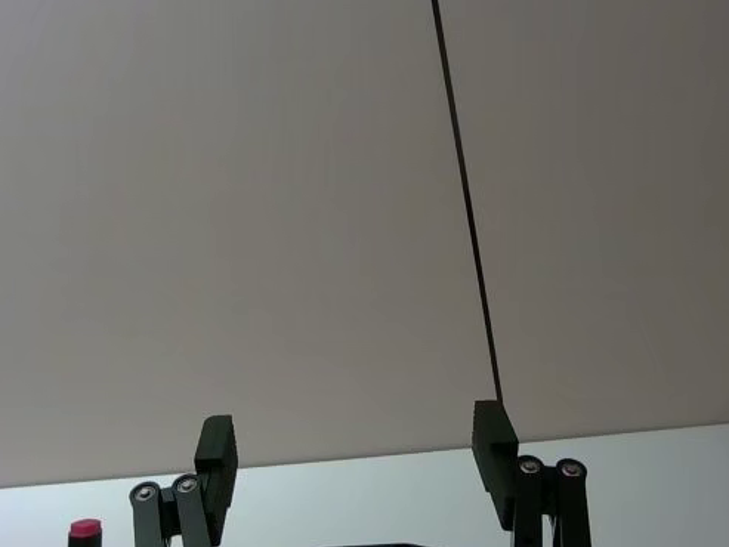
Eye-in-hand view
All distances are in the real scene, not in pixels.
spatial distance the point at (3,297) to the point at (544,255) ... 447mm
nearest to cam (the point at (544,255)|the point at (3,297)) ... the point at (544,255)
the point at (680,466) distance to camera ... 439mm
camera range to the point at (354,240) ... 432mm
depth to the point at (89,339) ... 498mm
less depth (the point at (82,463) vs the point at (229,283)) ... the point at (229,283)
